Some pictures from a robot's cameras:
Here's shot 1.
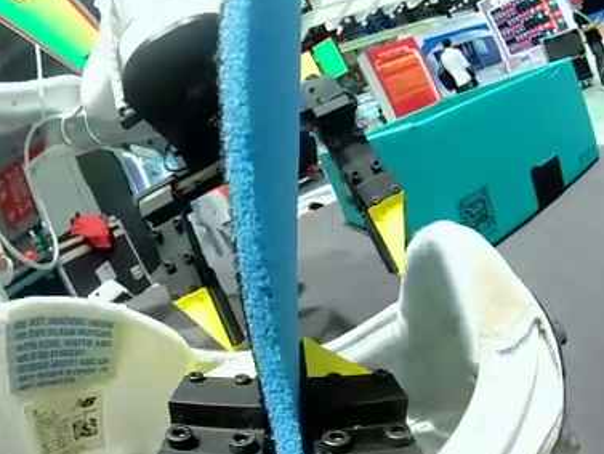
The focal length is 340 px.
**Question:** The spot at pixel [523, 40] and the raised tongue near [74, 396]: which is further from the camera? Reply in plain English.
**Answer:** The farther one is the spot at pixel [523, 40].

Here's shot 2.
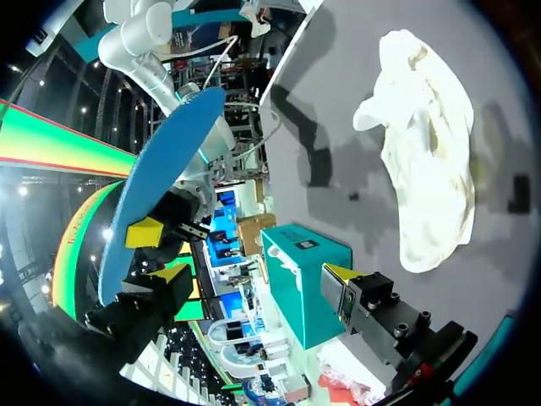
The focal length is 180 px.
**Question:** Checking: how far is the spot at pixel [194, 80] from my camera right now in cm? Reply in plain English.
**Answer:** Estimated at 204.4 centimeters.

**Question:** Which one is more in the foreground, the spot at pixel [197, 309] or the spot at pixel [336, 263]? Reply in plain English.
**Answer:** The spot at pixel [336, 263], it seems.

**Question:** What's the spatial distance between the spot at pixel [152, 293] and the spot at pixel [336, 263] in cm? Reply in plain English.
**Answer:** Best guess: 38.6 centimeters.

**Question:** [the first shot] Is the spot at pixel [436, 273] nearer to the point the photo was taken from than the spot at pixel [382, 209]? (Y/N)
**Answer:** Y

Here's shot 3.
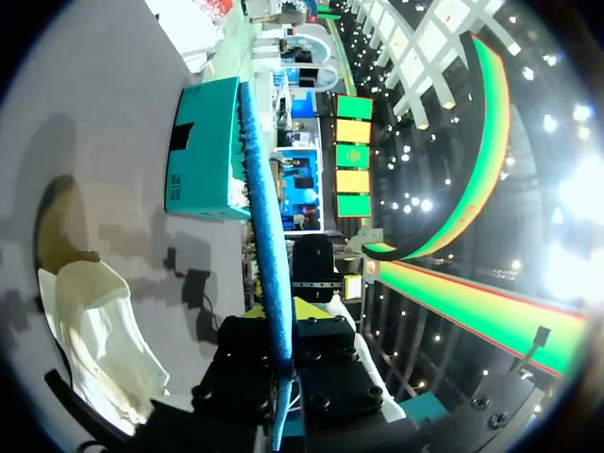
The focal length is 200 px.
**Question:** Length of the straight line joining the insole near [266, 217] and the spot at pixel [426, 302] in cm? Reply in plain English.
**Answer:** That's roughly 603.1 centimeters.

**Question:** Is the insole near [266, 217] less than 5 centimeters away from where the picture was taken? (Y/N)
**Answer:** N

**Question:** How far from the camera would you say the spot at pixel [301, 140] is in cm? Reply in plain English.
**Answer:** Around 743.7 centimeters.

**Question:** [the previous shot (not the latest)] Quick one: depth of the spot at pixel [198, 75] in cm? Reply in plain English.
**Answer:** Looks like 202.1 centimeters.

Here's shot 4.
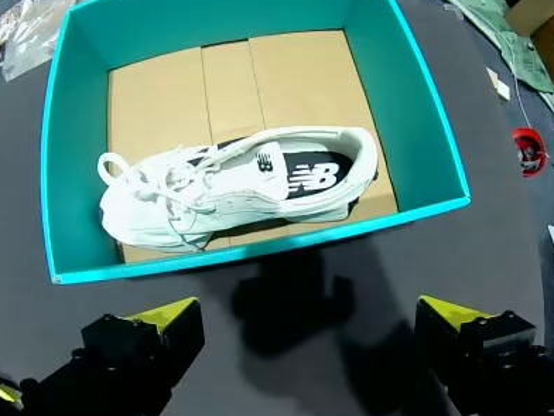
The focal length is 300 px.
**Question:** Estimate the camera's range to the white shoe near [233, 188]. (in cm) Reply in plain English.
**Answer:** Estimated at 25.0 centimeters.

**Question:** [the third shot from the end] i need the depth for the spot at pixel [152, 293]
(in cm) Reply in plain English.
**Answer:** 5.9 centimeters, roughly.

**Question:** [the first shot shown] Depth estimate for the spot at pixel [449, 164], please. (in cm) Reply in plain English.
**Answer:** Looks like 27.9 centimeters.

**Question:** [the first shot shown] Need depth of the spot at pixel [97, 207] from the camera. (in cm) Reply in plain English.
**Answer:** The spot at pixel [97, 207] sits about 453.6 centimeters away.

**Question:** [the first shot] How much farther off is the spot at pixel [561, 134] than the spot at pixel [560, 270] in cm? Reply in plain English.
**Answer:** It's 9.2 centimeters deeper.

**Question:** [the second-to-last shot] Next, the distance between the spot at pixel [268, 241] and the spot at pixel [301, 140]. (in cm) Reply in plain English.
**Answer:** About 808.7 centimeters, straight-line.

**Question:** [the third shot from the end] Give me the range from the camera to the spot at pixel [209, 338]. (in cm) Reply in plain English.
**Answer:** 469.1 centimeters.

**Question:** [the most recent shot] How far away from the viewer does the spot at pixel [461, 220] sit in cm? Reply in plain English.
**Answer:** The camera is 36.5 centimeters from the spot at pixel [461, 220].

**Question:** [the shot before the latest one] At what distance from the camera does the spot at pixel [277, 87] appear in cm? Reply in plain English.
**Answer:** Somewhere near 484.9 centimeters.

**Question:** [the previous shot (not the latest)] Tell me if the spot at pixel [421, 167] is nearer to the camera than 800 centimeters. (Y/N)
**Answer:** Y

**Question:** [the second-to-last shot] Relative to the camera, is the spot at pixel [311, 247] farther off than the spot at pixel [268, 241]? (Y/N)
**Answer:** Y

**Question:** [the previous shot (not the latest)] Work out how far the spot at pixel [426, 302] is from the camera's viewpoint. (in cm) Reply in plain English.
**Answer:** Somewhere near 431.6 centimeters.

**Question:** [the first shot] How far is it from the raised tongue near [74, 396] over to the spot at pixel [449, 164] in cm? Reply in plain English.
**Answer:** approx 30.5 centimeters

